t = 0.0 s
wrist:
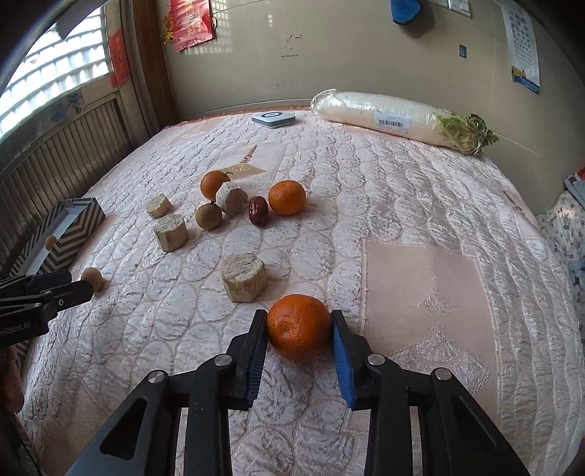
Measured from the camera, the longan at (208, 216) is 181 mm away.
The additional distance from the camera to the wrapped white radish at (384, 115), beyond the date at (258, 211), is 108 mm.
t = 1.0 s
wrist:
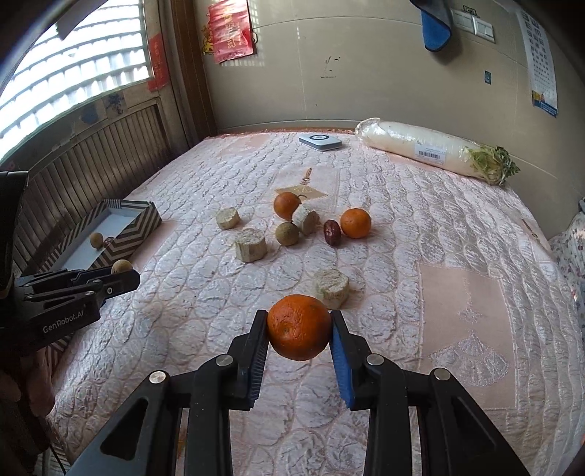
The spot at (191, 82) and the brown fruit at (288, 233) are 811 mm apart.
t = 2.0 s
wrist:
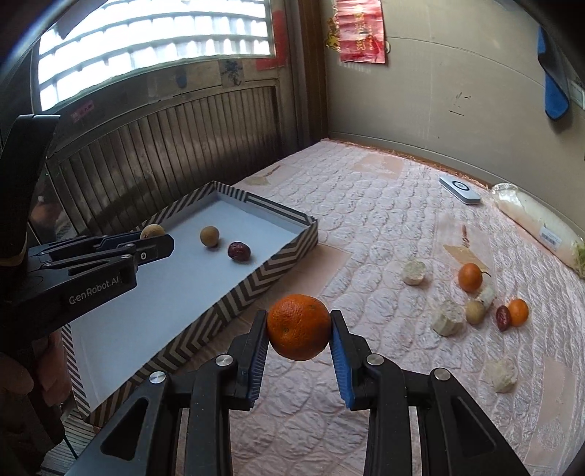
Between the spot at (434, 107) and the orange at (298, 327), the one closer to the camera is the orange at (298, 327).
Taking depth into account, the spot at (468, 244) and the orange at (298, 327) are 306 mm apart.
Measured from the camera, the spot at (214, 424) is 47 mm away.
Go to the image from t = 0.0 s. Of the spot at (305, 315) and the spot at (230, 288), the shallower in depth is the spot at (305, 315).
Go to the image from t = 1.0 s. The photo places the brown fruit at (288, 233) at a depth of 218 mm.
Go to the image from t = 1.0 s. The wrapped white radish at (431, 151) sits 314 mm from the camera.
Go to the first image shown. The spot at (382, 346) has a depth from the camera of 115 mm.
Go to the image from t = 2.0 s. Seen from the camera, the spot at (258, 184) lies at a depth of 415 mm.
